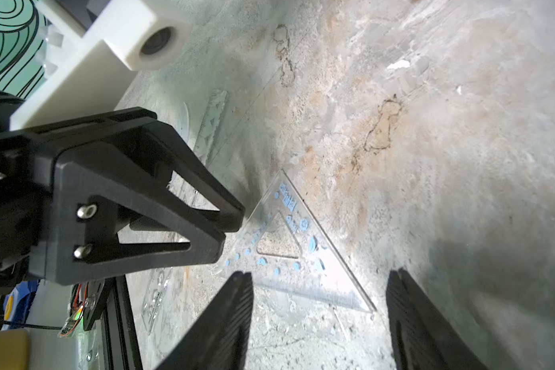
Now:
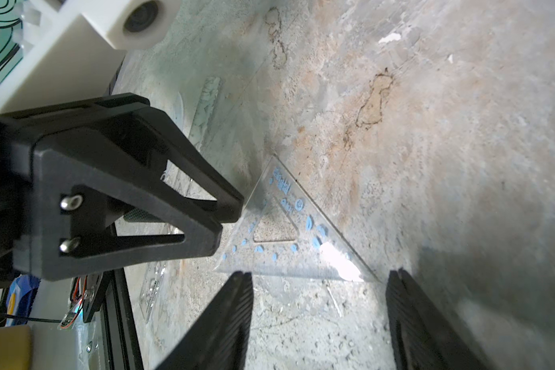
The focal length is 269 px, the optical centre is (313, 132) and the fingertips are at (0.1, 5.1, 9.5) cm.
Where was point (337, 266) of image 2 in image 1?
[344, 290]
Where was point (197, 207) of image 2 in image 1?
[202, 217]
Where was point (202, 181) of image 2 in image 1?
[207, 192]
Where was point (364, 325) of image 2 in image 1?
[371, 351]
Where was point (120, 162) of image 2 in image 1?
[134, 174]
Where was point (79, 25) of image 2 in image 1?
[100, 49]
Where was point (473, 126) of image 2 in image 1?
[482, 159]
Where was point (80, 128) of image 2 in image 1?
[96, 142]
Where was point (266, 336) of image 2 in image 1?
[271, 356]
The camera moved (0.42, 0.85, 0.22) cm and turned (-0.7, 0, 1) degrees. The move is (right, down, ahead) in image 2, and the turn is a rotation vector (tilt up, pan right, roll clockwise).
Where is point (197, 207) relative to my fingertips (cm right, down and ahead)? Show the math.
Match in image 1: (202, 217)
Lens distortion: small, but non-square pixels can throw off triangulation
Depth by eye ~ 13.4 cm
Right of the camera ~ -5.8 cm
Down from the camera ~ 3.5 cm
Offset = (right, down, depth) - fingertips = (-5.8, 3.5, 13.4) - (0.1, 5.1, 9.5) = (-5.9, -1.6, 3.9) cm
Would the fingertips close on that exact spot? no
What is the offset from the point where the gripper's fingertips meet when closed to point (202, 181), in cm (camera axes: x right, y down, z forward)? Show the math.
Match in image 1: (207, 192)
Lens distortion: small
With the camera's turn undone = (207, 192) rotated by (0.7, 0, -1) degrees = (208, 190)
Disparity in y = 190 - 181 = 9 px, too small to triangulate
Depth by eye ~ 16.0 cm
Right of the camera ~ -6.7 cm
Down from the camera ~ 2.7 cm
Offset = (right, down, depth) - fingertips = (-6.7, 2.7, 16.0) - (0.1, 5.1, 9.5) = (-6.8, -2.4, 6.5) cm
Would the fingertips close on that exact spot? no
